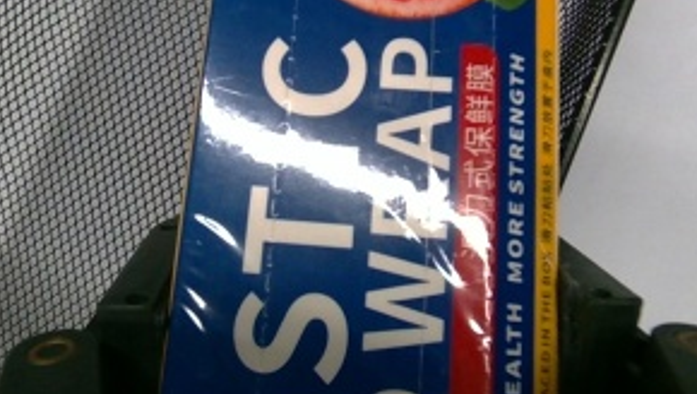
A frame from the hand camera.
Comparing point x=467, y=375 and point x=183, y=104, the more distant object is point x=183, y=104.
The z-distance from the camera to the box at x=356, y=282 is 6.6 cm.
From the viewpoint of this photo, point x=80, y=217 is 19.3 cm away.
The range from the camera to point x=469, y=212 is 6.8 cm.
